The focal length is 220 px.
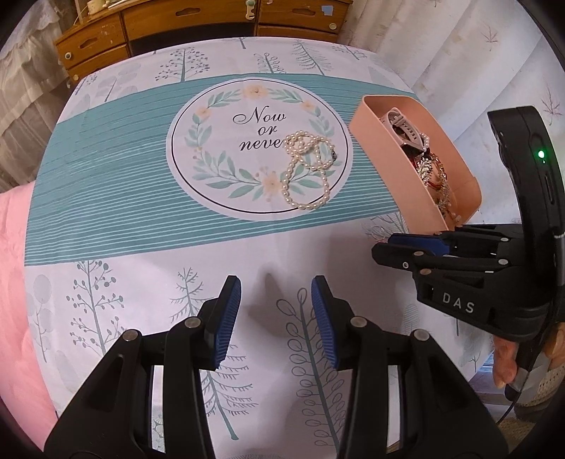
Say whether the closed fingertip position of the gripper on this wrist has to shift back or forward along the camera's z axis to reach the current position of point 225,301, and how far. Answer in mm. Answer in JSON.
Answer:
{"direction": "back", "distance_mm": 36}

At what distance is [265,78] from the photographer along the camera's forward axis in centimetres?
25.2

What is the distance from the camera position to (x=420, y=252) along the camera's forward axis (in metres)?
0.124

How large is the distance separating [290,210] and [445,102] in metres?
0.535

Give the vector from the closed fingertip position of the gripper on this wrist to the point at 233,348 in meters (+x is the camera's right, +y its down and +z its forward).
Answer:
(-0.033, 0.063, 0.015)

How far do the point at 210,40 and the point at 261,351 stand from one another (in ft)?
1.547

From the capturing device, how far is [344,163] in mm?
217

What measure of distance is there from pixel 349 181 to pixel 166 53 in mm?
377

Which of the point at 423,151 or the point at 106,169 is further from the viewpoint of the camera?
the point at 423,151

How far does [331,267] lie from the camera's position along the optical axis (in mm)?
178

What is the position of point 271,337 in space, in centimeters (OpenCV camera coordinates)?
(-0.4, 9.0, 15.3)

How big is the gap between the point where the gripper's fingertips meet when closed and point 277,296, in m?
0.041

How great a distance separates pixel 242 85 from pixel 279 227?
0.197 meters

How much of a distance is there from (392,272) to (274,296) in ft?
0.379

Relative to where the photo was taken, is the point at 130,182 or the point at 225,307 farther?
the point at 130,182

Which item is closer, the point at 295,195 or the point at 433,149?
the point at 295,195

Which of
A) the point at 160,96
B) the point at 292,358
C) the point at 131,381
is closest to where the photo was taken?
the point at 131,381

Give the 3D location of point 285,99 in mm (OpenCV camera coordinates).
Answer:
(11, -153, 240)

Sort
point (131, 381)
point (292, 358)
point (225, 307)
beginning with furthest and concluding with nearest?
point (292, 358) > point (225, 307) > point (131, 381)

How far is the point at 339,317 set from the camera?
3.23 inches

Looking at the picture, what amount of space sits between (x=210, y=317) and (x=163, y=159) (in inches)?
6.74

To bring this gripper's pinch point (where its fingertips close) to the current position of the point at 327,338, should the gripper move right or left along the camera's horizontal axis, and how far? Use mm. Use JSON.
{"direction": "right", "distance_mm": 21}

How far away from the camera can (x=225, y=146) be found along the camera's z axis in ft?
0.666

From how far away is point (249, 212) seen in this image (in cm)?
18.4

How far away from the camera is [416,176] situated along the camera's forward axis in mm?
171

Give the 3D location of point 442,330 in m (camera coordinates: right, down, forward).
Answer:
(0.188, 0.123, 0.170)

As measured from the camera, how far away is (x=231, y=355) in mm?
144
